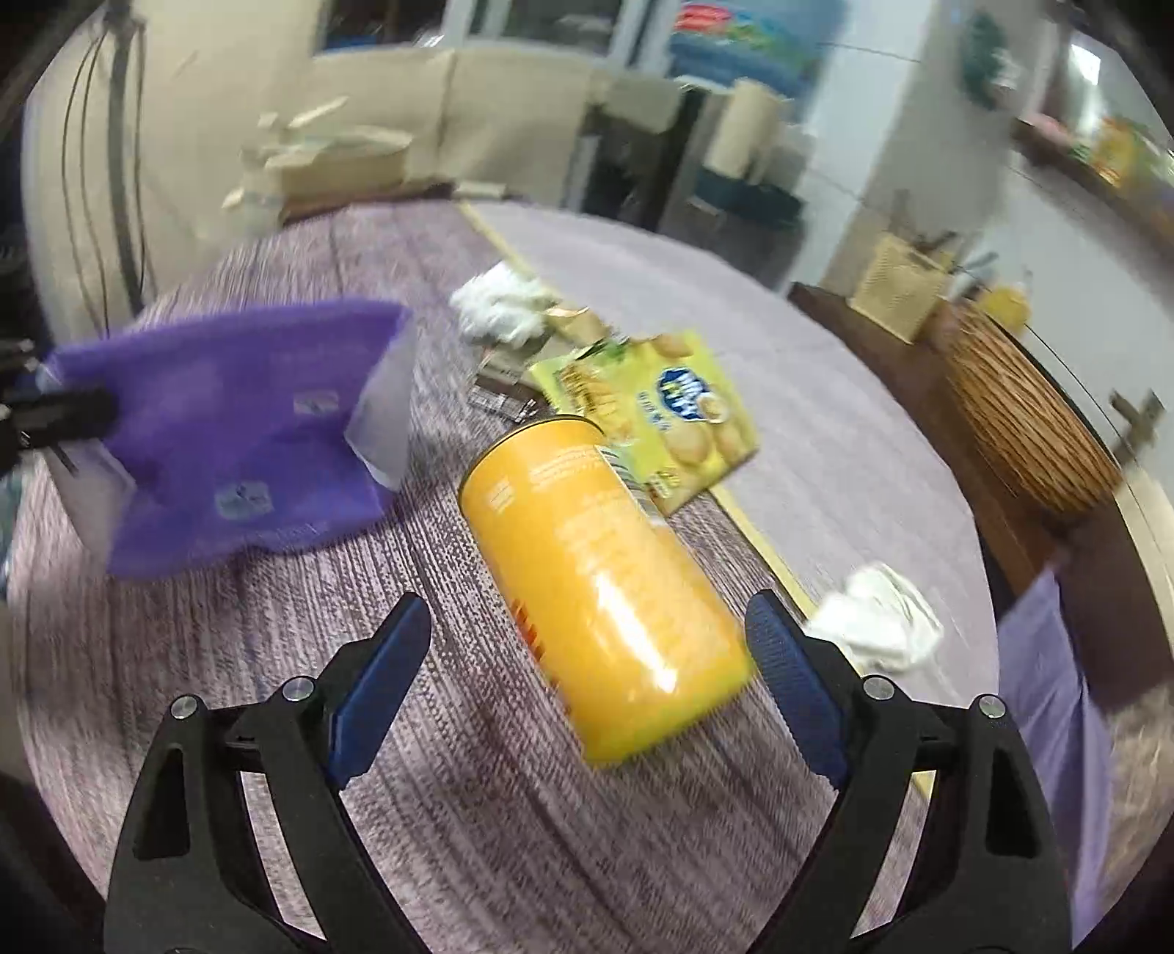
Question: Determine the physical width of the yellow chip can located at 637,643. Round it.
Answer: Roughly 2 in.

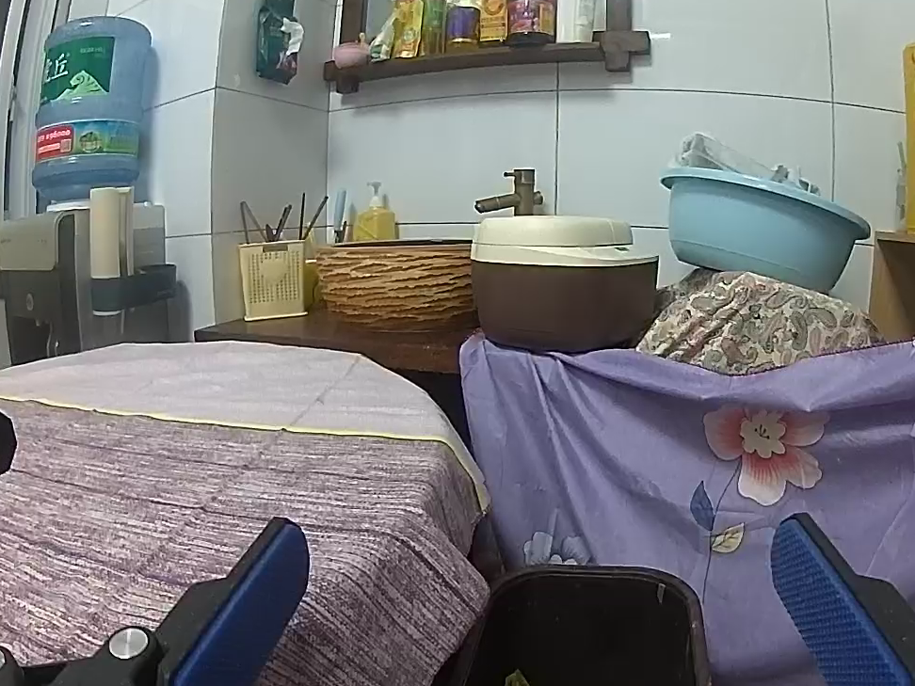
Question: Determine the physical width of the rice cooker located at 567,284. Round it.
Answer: Roughly 7 in.

